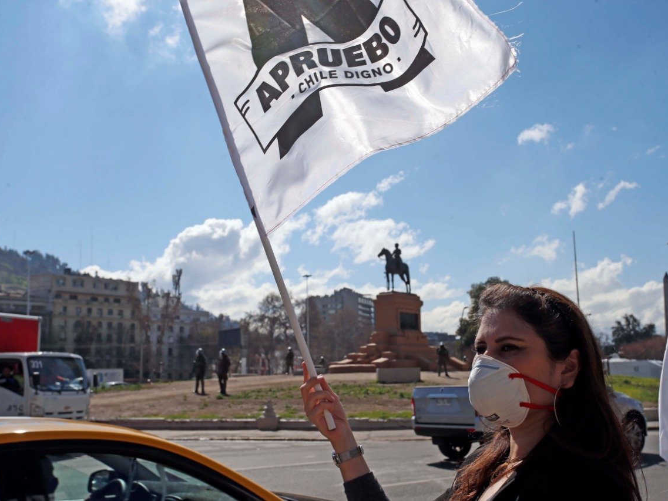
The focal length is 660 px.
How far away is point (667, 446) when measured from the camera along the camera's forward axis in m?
3.45

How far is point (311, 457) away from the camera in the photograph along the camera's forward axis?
40.6 feet

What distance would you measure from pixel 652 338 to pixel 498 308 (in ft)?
230

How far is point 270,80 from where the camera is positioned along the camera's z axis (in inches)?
115

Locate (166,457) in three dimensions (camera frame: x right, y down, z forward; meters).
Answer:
(-0.70, 0.87, 2.76)

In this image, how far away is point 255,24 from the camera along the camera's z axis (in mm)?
2914

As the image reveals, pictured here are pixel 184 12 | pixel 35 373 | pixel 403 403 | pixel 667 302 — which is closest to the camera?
pixel 184 12

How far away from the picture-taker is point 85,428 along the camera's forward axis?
105 inches

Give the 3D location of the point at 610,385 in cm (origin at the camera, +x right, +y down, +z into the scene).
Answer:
(91, 44, 219)

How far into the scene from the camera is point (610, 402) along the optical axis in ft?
6.54

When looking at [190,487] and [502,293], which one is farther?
[190,487]

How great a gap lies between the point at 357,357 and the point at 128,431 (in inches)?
1638

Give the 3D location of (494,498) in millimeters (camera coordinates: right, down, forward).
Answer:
(434, 670, 1796)

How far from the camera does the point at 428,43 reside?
3.14 m

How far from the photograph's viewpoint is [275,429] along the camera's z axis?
60.3ft

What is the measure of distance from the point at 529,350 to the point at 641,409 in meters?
11.7

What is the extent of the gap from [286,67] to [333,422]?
161 cm

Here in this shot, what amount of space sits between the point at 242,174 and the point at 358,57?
909 millimetres

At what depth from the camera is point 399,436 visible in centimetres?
1609

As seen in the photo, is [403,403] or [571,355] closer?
[571,355]

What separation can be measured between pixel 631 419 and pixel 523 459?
0.71 metres

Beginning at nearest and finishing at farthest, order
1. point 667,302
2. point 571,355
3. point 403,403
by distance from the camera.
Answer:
point 571,355, point 403,403, point 667,302

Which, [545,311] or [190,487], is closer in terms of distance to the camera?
[545,311]
